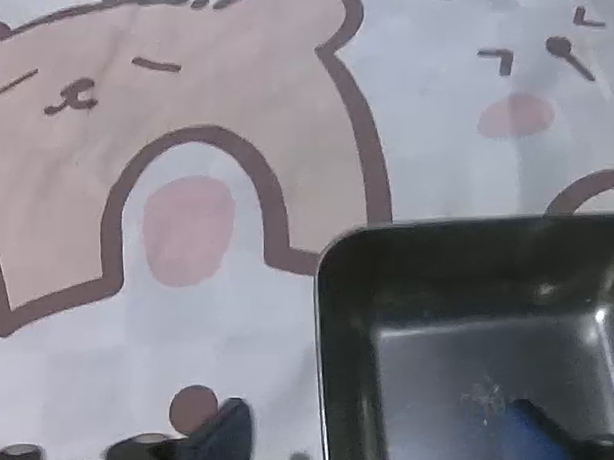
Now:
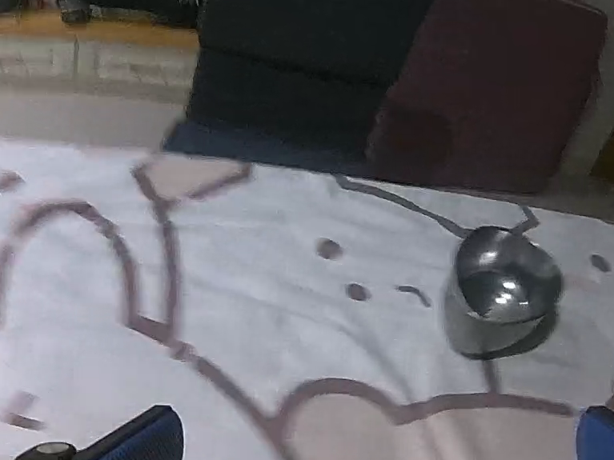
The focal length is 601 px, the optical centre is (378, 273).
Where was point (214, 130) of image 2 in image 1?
out of view
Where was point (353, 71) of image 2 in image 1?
out of view
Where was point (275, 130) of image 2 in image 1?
out of view
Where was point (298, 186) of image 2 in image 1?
out of view
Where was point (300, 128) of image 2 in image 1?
out of view
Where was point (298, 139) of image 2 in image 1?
out of view
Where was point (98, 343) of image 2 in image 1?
out of view
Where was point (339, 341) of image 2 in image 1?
out of view
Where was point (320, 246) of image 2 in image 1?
out of view
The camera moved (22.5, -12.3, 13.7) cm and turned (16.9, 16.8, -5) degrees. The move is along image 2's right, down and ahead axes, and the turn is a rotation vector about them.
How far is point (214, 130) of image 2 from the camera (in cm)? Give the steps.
Same point in image 1: out of view, so can't triangulate
Depth by eye ~ 112.4 cm
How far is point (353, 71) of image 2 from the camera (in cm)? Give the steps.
Same point in image 1: out of view, so can't triangulate
Depth by eye ~ 108.2 cm
